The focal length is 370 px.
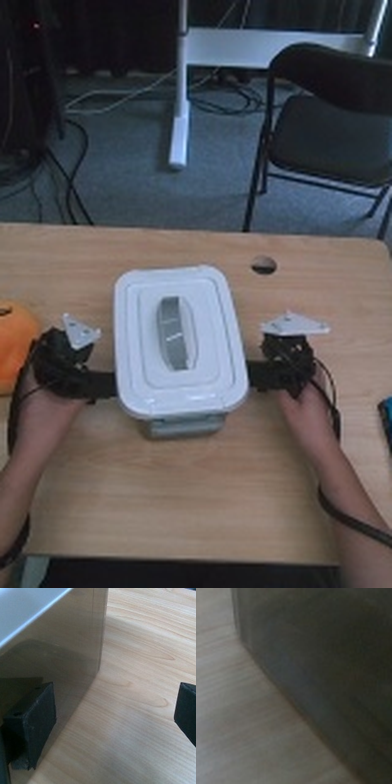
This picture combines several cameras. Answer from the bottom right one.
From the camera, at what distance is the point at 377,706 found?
0.390 feet

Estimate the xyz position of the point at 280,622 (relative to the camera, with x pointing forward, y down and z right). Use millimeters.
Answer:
(148, -24, -6)

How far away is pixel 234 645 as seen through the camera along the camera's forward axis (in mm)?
194

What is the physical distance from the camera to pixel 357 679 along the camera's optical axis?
120 mm

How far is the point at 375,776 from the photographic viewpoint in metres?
0.151

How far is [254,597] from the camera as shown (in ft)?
0.512

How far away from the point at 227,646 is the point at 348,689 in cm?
8.5

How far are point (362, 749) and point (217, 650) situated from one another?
88 mm

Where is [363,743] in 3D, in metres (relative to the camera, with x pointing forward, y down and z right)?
(0.142, 0.021, 0.023)

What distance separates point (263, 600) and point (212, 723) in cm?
6.0

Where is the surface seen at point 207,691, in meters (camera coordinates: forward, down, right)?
(0.177, 0.002, -0.042)

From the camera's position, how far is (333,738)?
0.548 feet

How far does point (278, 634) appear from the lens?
0.155 m

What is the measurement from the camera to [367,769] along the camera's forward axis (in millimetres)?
156

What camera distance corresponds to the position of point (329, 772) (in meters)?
0.166
